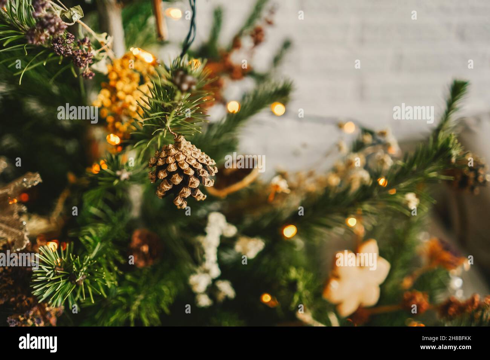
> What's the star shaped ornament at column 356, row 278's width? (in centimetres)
approximately 5 cm
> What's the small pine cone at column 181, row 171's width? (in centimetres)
approximately 4 cm
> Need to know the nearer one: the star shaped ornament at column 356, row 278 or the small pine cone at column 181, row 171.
the small pine cone
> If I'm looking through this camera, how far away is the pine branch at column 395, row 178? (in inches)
approximately 12 in
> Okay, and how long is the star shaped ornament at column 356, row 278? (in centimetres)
approximately 8 cm
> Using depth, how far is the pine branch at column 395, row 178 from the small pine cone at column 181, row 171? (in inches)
approximately 7 in
